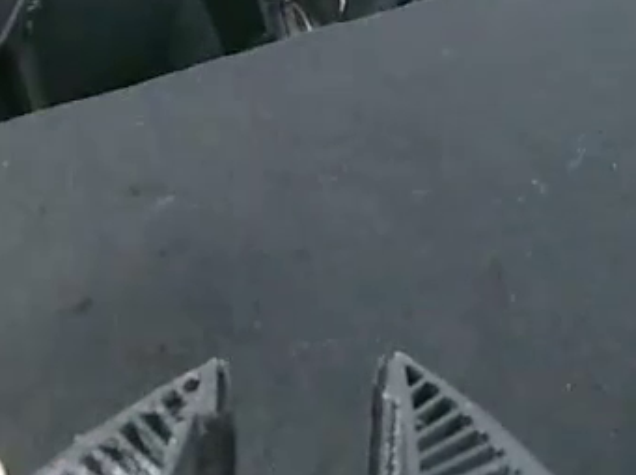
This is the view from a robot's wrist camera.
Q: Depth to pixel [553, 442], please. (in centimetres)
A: Pixel [553, 442] sits about 25.3 centimetres away.
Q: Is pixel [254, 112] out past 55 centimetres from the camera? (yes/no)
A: no
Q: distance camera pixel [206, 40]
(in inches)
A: It's roughly 37.1 inches from the lens.
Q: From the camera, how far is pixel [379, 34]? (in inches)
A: 16.1 inches from the camera.
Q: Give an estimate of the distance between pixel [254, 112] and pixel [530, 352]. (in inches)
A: Around 7.0 inches, point to point.
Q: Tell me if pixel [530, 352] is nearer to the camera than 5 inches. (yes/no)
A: no
